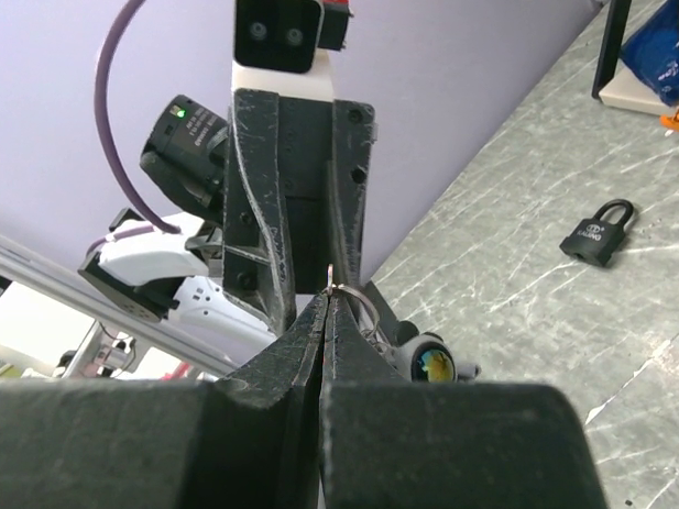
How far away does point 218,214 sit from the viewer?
0.32m

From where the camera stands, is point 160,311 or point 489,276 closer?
point 160,311

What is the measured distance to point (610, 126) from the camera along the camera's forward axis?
60.7cm

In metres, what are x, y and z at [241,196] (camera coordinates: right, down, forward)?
(-0.047, -0.028, 0.210)

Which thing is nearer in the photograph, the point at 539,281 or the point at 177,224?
the point at 177,224

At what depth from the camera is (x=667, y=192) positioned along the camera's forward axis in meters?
0.48

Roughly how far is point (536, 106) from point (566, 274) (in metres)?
0.38

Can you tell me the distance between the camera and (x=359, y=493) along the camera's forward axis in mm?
29

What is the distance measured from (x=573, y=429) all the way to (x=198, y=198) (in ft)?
0.97

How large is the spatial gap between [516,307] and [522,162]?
0.28m

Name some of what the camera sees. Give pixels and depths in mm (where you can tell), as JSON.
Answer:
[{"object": "key", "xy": [331, 277]}, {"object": "padlock", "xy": [598, 234], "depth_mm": 497}]

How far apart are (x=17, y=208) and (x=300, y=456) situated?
2.841ft

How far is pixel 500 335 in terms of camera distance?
0.56 metres

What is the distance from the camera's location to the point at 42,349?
8.675ft

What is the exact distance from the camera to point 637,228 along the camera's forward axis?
0.49 metres

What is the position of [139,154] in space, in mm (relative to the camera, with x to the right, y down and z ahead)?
(-341, -171, 737)

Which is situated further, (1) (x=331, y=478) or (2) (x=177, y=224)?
(2) (x=177, y=224)

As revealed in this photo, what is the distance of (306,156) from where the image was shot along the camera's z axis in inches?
8.53
